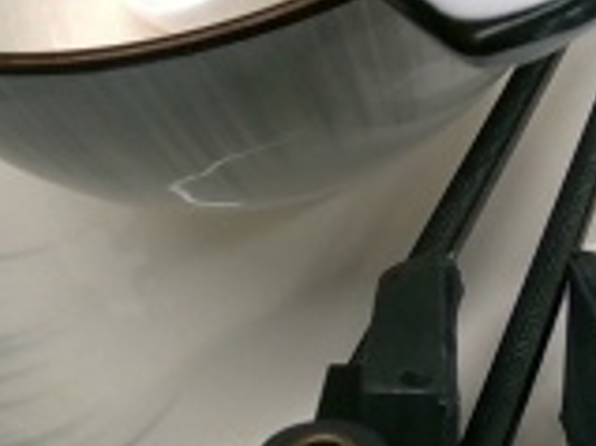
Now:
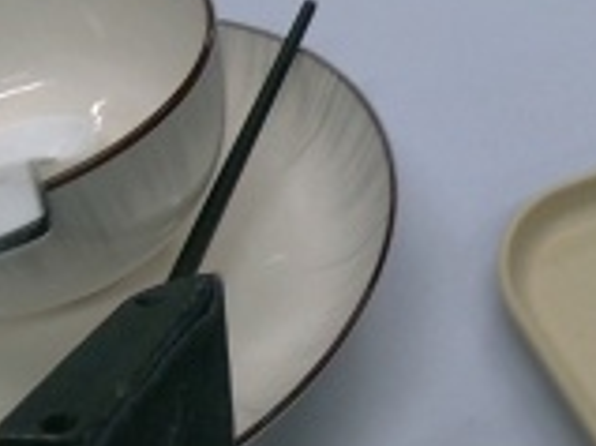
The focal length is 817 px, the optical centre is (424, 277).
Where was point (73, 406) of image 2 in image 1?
on the gripper
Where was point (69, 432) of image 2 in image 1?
on the gripper
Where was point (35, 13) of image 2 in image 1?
out of view
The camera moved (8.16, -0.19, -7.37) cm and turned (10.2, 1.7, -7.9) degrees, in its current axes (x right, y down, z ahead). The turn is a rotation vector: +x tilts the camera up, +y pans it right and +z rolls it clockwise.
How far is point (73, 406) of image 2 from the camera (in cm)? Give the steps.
Same point in image 1: it moves with the camera, so can't triangulate
Depth ≈ 7.0 cm
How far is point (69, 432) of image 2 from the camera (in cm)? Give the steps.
Same point in image 1: it moves with the camera, so can't triangulate
Depth ≈ 6.6 cm
